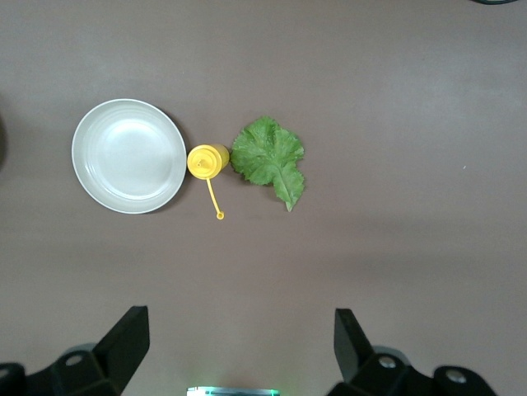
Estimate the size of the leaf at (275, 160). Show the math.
Actual span ≈ 14.1 cm
Opposite edges: (239, 134), (303, 181)
Apparent span = √((303 - 239)² + (181 - 134)²) = 79 px
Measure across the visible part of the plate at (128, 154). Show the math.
Actual span ≈ 19.8 cm
Opposite edges: (128, 99), (128, 213)
Apparent span = 213 - 99 = 114 px
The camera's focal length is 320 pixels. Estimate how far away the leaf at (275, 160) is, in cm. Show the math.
Depth = focal length · actual span / apparent span = 320 · 14.1 / 79 = 57.1 cm
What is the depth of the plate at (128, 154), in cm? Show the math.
Depth = focal length · actual span / apparent span = 320 · 19.8 / 114 = 55.6 cm
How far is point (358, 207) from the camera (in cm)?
59.9
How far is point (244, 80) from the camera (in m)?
0.551
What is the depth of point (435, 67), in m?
0.549
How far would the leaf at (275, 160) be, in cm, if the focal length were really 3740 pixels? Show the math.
Depth = focal length · actual span / apparent span = 3740 · 14.1 / 79 = 667.5 cm
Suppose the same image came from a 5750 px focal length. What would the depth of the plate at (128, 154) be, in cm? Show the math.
Depth = focal length · actual span / apparent span = 5750 · 19.8 / 114 = 998.7 cm
